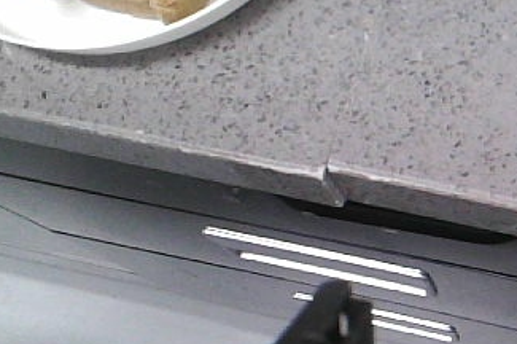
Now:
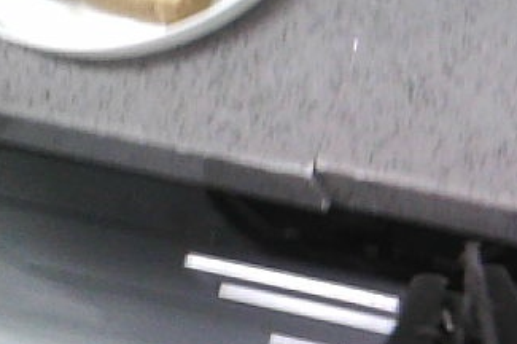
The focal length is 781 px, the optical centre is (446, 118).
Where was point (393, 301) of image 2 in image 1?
[415, 276]
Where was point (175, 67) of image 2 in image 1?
[176, 63]
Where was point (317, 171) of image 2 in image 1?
[329, 172]
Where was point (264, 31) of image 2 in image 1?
[270, 22]
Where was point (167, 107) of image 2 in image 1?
[170, 109]
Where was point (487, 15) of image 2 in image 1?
[507, 0]
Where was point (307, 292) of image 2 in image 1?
[328, 264]
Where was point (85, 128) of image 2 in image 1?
[85, 132]
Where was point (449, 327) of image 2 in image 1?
on the gripper
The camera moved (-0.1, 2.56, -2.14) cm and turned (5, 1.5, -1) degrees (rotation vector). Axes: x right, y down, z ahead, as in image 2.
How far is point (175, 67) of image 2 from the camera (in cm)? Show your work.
Match in image 1: (176, 63)
Lens distortion: small
Without the rotation = (176, 63) rotated by (-5, -1.5, 1) degrees = (154, 126)
Shift in y = 126 − 67 = 59 px
Pixels from centre = 126 − 118 = 8 px
Depth = (focal length × move down − pixels from centre × move ahead) / shift = (781 × 2.56 − 8 × (-2.14)) / 59 = (1999.36 − (-17.12)) / 59 = 2016.48 / 59 = 34.2 cm
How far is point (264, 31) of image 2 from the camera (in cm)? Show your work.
Match in image 1: (270, 22)
Lens distortion: small
Without the rotation = (270, 22) rotated by (-5, -1.5, 1) degrees = (251, 87)
Shift in y = 87 − 31 = 56 px
Pixels from centre = 87 − 118 = -31 px
Depth = (focal length × move down − pixels from centre × move ahead) / shift = (781 × 2.56 − (-31) × (-2.14)) / 56 = (1999.36 − 66.34) / 56 = 1933.02 / 56 = 34.5 cm
